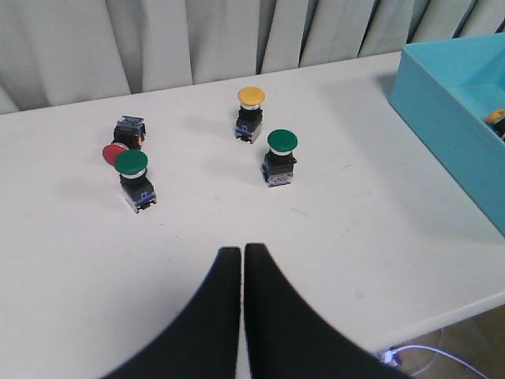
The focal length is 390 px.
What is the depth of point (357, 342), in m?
0.395
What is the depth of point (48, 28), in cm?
51.8
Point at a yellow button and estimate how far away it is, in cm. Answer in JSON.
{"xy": [251, 96], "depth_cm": 52.9}
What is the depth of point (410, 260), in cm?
45.8
